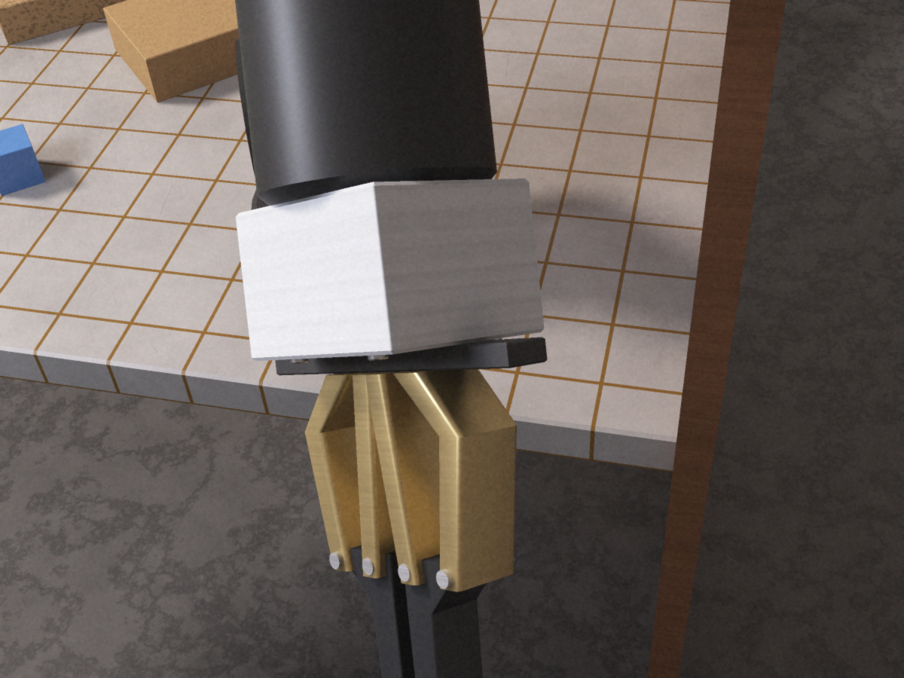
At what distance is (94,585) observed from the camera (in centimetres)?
164.7

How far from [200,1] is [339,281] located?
71.1 cm

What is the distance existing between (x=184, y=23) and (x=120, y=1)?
0.121 m

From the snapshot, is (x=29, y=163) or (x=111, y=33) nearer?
(x=29, y=163)

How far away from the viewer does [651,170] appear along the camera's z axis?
0.799m

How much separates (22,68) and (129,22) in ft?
0.342

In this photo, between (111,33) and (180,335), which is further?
(111,33)

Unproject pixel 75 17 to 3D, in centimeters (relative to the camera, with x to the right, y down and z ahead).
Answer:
(-31.5, -26.9, 97.7)

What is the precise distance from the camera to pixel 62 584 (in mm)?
1652

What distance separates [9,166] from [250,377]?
268mm

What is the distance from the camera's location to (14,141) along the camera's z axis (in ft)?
2.662

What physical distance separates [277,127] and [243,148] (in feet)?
1.893

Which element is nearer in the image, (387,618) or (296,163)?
(296,163)

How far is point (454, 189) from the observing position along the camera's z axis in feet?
0.931

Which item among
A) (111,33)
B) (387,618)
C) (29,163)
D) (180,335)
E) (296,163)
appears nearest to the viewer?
(296,163)

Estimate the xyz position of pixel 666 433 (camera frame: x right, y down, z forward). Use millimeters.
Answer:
(116, 51, 634)

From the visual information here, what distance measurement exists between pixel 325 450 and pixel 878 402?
1637 millimetres

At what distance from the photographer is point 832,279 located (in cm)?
200.6

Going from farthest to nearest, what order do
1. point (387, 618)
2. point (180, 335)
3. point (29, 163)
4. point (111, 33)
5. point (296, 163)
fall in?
1. point (111, 33)
2. point (29, 163)
3. point (180, 335)
4. point (387, 618)
5. point (296, 163)

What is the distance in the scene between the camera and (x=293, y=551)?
166.9cm

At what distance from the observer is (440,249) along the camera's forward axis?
0.918 ft

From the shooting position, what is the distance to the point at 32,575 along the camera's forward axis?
1666mm

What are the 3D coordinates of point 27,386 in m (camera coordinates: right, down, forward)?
(-0.701, 0.079, 1.932)
